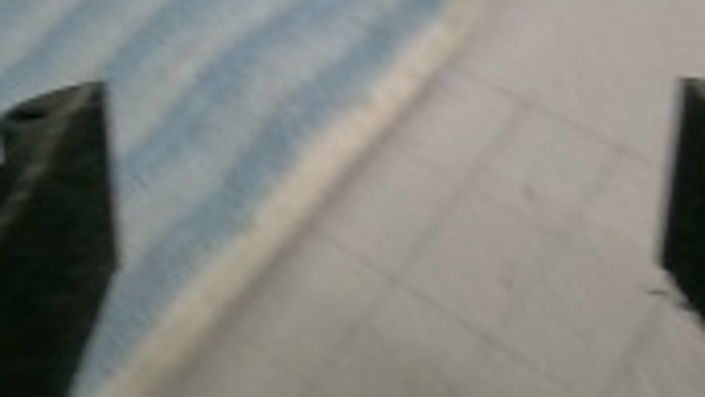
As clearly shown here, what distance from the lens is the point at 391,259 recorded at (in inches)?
6.35

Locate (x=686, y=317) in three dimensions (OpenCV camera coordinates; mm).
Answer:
(55, 19, 154)

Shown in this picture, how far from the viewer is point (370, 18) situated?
0.632ft

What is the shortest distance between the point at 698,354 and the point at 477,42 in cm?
7.6

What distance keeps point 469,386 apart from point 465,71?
2.65 inches

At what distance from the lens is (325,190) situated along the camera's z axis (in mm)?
170

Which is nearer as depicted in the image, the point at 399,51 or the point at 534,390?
the point at 534,390

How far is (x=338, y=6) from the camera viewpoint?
0.194 m

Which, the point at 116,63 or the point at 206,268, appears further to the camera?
the point at 116,63

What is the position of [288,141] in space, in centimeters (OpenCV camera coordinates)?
(-1.3, -1.2, 17.5)

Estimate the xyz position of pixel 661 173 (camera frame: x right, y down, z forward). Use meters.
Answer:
(0.057, -0.005, 0.170)

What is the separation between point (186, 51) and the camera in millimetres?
187

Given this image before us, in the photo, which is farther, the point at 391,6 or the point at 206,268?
the point at 391,6

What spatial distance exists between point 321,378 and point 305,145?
47 millimetres

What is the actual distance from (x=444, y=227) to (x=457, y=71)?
0.038 metres

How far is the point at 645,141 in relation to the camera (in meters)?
0.174

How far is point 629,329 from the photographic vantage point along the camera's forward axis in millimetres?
153

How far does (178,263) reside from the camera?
15.9cm

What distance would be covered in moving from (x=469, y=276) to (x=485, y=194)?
17mm

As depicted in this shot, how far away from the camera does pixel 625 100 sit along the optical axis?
179mm

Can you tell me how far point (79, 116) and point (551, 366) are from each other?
9.2 cm
